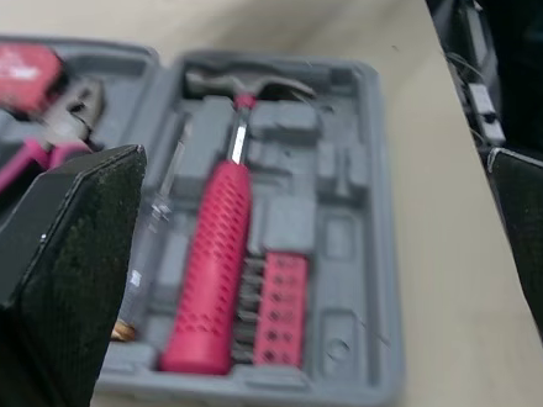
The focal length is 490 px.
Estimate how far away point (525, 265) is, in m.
0.086
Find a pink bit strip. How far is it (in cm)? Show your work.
Location: (279, 312)
Endpoints: (260, 307), (305, 312)
Apparent size = √((305 − 260)² + (312 − 307)²) = 45 px
Actual size ≈ 1.7 cm
Depth = focal length × actual size ÷ apparent size = 490 × 1.7 ÷ 45 = 18.5 cm
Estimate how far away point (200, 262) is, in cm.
19.1
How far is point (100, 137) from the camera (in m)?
0.249
